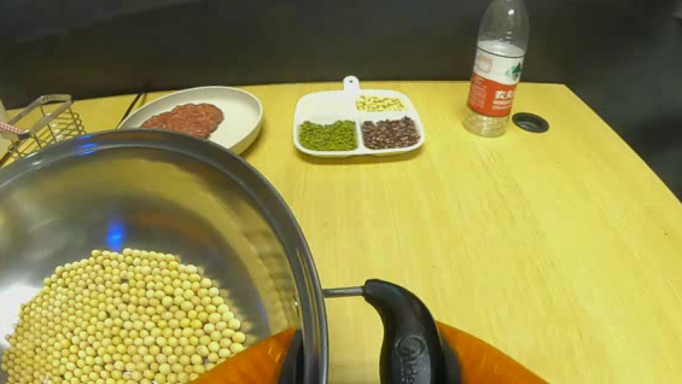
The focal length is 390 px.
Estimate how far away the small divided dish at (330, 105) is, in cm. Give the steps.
Actual size ≈ 16.6 cm
Opposite edges: (293, 118), (417, 114)
Apparent size = √((417 - 293)² + (118 - 114)²) = 124 px
Depth = focal length × actual size / apparent size = 390 × 16.6 / 124 = 52.2 cm
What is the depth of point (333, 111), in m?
0.52
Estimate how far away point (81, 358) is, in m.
0.15
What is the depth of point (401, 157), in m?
0.46
